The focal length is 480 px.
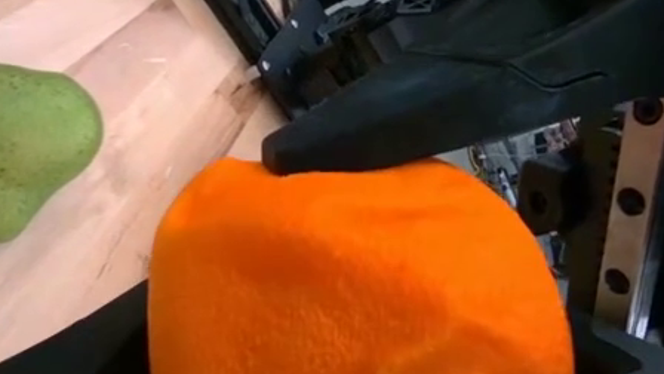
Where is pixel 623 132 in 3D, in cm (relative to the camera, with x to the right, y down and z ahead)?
(6.5, -1.2, 11.7)

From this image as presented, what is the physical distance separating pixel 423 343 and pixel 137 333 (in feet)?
0.133

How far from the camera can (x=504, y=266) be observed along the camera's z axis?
2.62 inches

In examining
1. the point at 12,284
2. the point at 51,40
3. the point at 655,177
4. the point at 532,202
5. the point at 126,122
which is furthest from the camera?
the point at 126,122

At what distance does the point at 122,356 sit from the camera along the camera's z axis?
6.3cm

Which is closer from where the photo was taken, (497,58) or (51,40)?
(497,58)

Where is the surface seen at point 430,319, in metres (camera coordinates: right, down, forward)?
(0.012, 0.017, 0.062)

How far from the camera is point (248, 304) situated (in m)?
0.065

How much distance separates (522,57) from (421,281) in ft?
0.128

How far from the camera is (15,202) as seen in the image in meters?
0.226

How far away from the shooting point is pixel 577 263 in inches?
5.47

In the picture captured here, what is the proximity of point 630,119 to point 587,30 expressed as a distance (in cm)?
4.6

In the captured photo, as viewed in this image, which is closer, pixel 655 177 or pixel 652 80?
pixel 652 80

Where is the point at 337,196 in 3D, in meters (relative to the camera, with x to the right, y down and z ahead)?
(0.001, 0.001, 0.072)

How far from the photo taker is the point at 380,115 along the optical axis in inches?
3.09

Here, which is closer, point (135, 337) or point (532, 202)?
point (135, 337)

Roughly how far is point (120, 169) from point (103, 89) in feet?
0.199

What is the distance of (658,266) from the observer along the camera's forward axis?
0.396 feet

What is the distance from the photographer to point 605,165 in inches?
5.04

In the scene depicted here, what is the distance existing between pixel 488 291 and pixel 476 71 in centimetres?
3.5

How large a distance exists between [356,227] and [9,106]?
0.215m

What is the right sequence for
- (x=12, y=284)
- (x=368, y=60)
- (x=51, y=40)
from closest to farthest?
(x=12, y=284), (x=51, y=40), (x=368, y=60)

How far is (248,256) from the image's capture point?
6.7 cm
